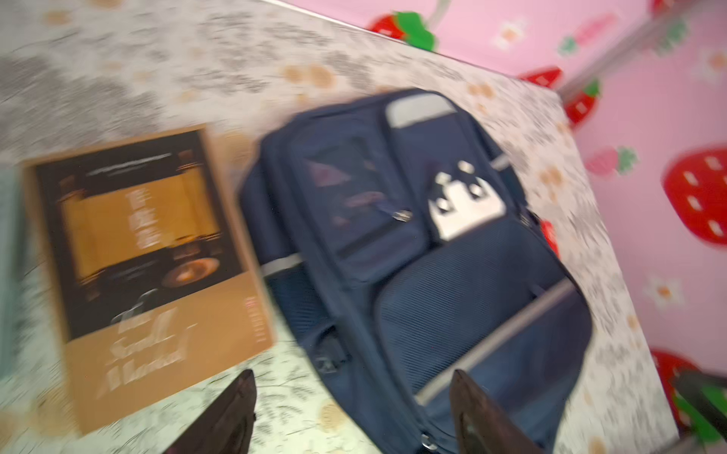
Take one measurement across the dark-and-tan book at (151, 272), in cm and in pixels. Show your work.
Actual span ≈ 20.1 cm
Endpoints: (121, 141), (179, 390)
Span in the image = √((179 − 121)² + (390 − 141)²) = 256 px
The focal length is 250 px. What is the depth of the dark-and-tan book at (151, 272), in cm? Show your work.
Depth = focal length × actual span / span in the image = 250 × 20.1 / 256 = 19.6 cm
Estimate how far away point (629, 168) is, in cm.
55.1
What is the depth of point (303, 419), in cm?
25.5
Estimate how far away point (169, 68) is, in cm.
29.8
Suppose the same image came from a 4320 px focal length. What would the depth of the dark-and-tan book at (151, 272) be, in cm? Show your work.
Depth = focal length × actual span / span in the image = 4320 × 20.1 / 256 = 339.2 cm
